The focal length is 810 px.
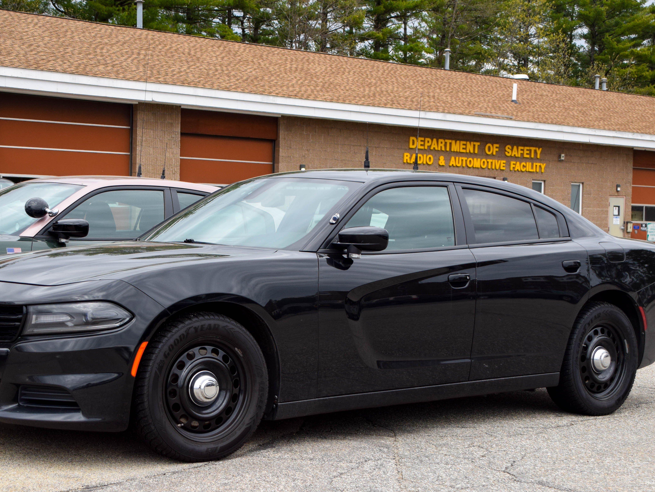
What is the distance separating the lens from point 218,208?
16.6 ft

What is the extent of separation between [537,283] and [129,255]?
258 cm

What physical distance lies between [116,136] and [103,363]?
18.6 meters

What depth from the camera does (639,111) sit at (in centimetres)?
3343

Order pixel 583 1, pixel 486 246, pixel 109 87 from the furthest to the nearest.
pixel 583 1
pixel 109 87
pixel 486 246

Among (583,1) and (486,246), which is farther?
(583,1)

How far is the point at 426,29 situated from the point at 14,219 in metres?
45.3

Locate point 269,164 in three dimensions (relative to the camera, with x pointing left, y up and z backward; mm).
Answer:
(1735, 2409, -24043)

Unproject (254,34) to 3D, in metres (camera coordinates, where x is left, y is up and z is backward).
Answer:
(4.02, 11.69, -44.68)

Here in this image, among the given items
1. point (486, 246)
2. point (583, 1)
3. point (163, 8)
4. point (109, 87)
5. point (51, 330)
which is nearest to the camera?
point (51, 330)

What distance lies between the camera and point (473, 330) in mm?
4880

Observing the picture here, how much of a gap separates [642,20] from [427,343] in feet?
174

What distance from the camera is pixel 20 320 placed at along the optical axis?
3.63 meters

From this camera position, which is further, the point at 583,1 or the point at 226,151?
the point at 583,1

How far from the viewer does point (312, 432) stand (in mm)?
4762

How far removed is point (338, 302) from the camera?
4.34 metres

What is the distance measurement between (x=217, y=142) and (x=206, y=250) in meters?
18.8

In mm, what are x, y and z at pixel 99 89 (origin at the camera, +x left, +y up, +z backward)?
(5696, 3891, -19985)

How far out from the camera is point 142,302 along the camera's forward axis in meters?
3.74

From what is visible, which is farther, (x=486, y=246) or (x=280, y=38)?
(x=280, y=38)

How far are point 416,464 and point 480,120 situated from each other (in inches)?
930

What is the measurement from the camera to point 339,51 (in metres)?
45.2

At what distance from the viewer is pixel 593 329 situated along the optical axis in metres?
5.59
